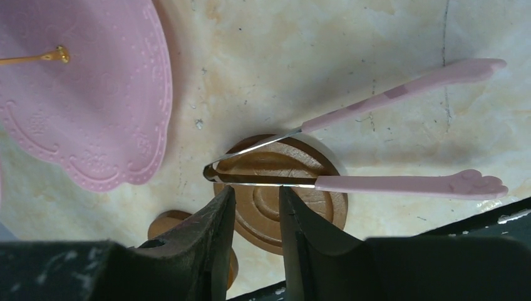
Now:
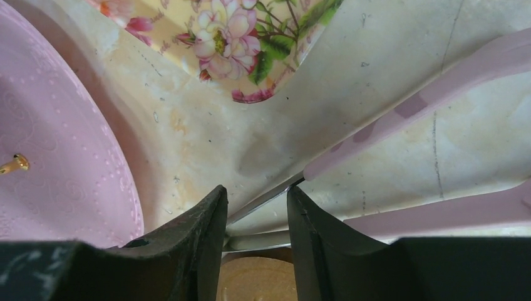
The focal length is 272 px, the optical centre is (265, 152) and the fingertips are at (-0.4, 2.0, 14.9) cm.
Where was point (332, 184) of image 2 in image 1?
[346, 72]
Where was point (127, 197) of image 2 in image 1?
[157, 86]
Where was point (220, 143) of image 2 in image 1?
[249, 32]
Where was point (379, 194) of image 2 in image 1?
[389, 84]
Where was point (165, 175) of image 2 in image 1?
[194, 67]
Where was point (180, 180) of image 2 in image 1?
[207, 71]
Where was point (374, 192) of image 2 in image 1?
[384, 79]
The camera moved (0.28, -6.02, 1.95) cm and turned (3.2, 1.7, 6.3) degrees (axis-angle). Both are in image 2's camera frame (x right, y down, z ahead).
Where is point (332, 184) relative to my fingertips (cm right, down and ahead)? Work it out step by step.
In image 1: (346, 72)
Lens distortion: small
Corrected for the turn = (346, 72) rotated by (-3.2, -1.7, -6.3) degrees = (328, 81)
Parallax in y = 81 − 184 = -103 px
Pixels from centre = 81 − 152 = -71 px
Depth = (focal length × move down − pixels from centre × move ahead) ÷ parallax = (272 × (-6.02) − (-71) × 1.95) ÷ (-103) = (-1637.44 − (-138.45)) ÷ (-103) = -1498.99 ÷ (-103) = 14.6 cm
Right of the camera = (x − centre x) × depth ÷ focal length = (332 − 265) × 14.6 ÷ 272 = 3.6 cm
Down from the camera = (y − centre y) × depth ÷ focal length = (184 − 152) × 14.6 ÷ 272 = 1.7 cm
From the fingertips = (right, down, depth) − fingertips = (3.6, 1.7, 14.6) − (-0.4, 2.0, 14.9) = (4.0, -0.3, -0.3) cm
Between the fingers? maybe
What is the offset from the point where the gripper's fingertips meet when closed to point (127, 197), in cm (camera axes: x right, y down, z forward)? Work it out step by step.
In image 1: (157, 86)
Lens distortion: small
Corrected for the turn = (157, 86) rotated by (-3.2, -1.7, -6.3) degrees = (143, 114)
Parallax in y = 114 − 197 = -83 px
Pixels from centre = 114 − 152 = -38 px
Depth = (focal length × move down − pixels from centre × move ahead) ÷ parallax = (272 × (-6.02) − (-38) × 1.95) ÷ (-83) = (-1637.44 − (-74.1)) ÷ (-83) = -1563.34 ÷ (-83) = 18.8 cm
Right of the camera = (x − centre x) × depth ÷ focal length = (127 − 265) × 18.8 ÷ 272 = -9.5 cm
Down from the camera = (y − centre y) × depth ÷ focal length = (197 − 152) × 18.8 ÷ 272 = 3.1 cm
From the fingertips = (right, down, depth) − fingertips = (-9.5, 3.1, 18.8) − (-0.4, 2.0, 14.9) = (-9.1, 1.1, 3.9) cm
Between the fingers? no
